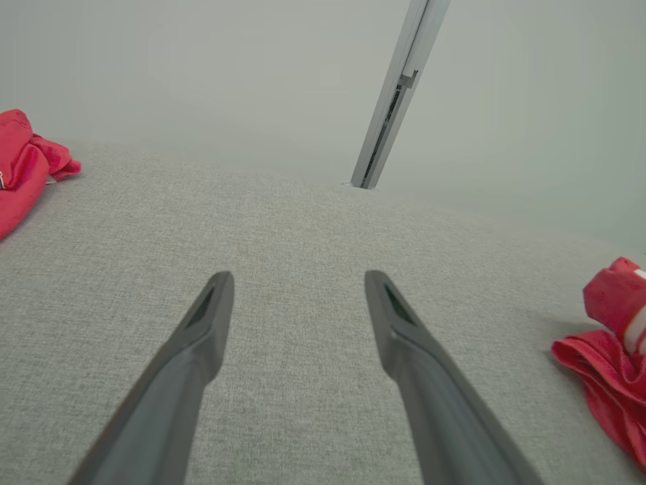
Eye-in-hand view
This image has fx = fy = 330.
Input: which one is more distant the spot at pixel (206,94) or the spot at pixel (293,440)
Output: spot at pixel (206,94)
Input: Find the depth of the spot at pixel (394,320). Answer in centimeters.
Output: 8.3
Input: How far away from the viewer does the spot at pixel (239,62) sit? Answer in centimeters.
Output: 65.9
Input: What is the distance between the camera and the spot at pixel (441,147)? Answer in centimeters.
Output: 79.8
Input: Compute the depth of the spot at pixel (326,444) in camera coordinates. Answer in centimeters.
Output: 15.8
